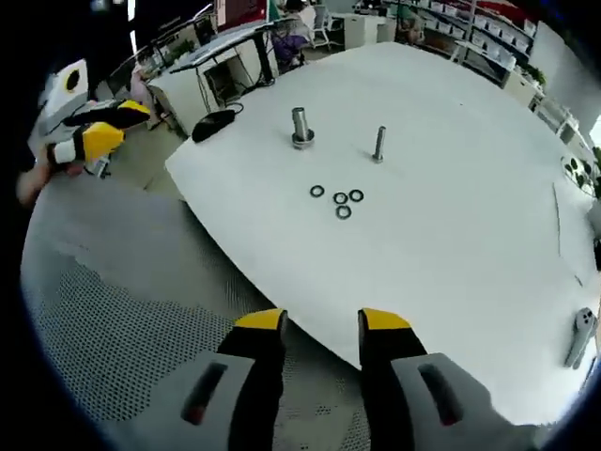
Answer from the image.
the surface at (415, 245)–the surface at (256, 126) distance ... 13.9 inches.
depth order the surface at (439, 276) vs the surface at (472, 200) - farther ... The surface at (472, 200).
the surface at (159, 131) vs the surface at (445, 341) nearer ... The surface at (445, 341).
